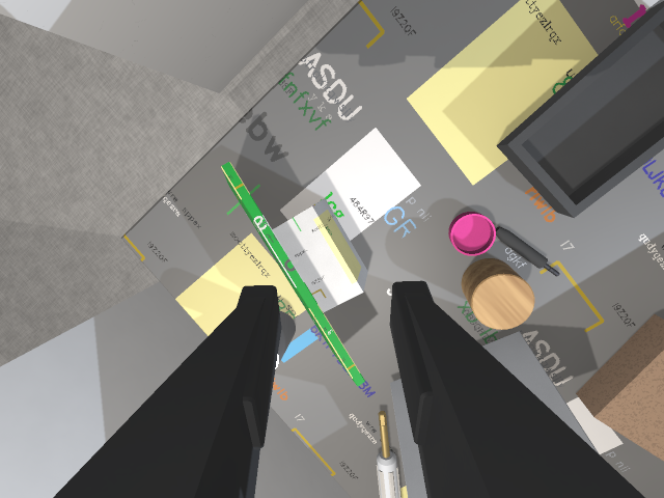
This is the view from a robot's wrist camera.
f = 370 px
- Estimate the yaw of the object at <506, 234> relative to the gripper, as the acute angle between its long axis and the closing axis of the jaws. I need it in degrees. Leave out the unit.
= 37
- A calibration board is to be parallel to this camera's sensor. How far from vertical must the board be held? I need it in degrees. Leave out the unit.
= 74
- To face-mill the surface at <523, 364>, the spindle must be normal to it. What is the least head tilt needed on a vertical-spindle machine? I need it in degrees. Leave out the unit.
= 74
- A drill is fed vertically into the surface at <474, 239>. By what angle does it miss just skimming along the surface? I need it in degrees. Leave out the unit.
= 90
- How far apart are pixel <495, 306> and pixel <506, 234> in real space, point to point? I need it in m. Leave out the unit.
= 0.054
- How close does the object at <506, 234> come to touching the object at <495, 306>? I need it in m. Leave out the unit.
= 0.011
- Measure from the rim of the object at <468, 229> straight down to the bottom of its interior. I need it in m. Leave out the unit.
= 0.009
